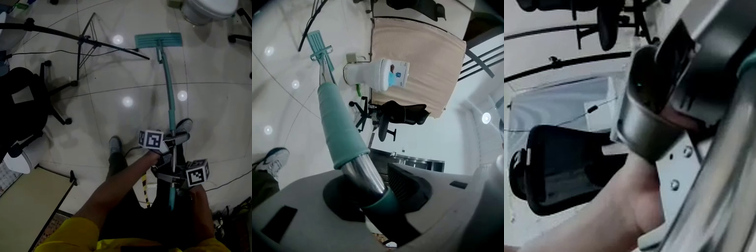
Operator: please estimate depth for the spot at (577,55)
Round it.
Robot: Estimated at 2.4 m.
Operator: From this vantage point, how far off is the spot at (626,31)? Round it.
Robot: Approximately 2.2 m.
Operator: What is the distance between the camera and the spot at (564,86)? Round it.
Robot: About 2.7 m.
